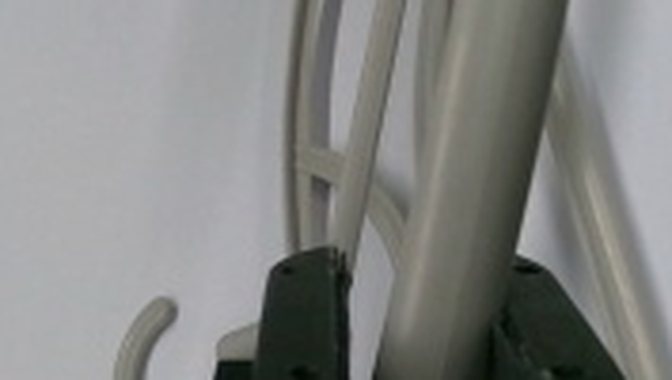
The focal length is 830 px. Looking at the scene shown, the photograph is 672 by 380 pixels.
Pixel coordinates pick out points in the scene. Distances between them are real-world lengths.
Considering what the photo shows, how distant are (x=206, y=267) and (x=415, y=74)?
103mm

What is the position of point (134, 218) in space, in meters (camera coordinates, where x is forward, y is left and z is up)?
(0.332, 0.081, -0.012)

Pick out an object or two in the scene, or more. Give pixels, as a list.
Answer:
- hanger bar (503,58)

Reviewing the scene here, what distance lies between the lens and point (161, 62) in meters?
0.353

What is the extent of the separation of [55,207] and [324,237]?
150 millimetres

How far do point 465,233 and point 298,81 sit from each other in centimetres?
21.6

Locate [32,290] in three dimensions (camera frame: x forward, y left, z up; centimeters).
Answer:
(35.3, 13.2, -4.4)

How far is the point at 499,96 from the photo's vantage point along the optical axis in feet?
0.281

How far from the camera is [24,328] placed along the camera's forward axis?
348 millimetres

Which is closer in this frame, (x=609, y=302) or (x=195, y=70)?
(x=609, y=302)

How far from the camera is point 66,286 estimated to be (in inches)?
13.48

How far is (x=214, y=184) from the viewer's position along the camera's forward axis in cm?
31.3

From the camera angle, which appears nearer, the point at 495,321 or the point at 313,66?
the point at 495,321

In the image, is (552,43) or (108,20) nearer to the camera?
(552,43)

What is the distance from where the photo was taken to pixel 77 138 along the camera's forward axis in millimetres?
369

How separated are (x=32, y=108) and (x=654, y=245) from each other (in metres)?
0.295

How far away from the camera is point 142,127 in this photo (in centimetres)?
34.6

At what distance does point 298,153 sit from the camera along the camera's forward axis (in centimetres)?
28.3
